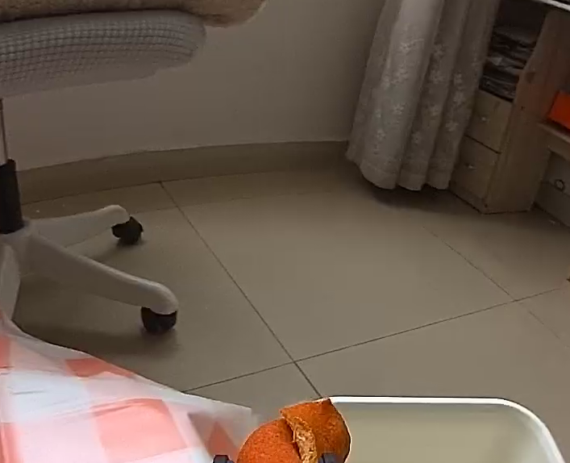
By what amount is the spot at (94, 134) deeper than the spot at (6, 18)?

Just about 2.6 feet.

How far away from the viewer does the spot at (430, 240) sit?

The camera is 4.1 feet from the spot at (430, 240).

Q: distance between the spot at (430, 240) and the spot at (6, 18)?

Best guess: 3.6 feet.

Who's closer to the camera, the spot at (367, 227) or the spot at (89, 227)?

Pretty sure it's the spot at (89, 227).

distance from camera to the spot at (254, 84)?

I'd estimate 4.5 feet.

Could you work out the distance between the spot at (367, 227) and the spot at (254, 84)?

Around 1.7 feet, point to point.

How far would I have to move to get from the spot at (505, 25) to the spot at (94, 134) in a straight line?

Estimated: 4.2 feet.

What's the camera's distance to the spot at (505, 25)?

Maybe 4.6 feet.

